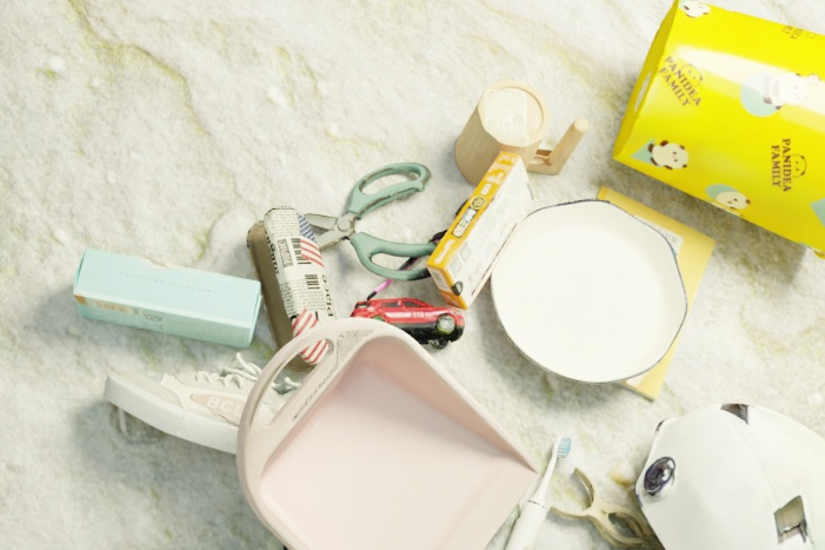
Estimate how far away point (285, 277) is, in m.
1.027
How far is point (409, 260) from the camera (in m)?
1.124
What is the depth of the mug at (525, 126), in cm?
115.8
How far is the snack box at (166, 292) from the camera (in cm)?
105.3
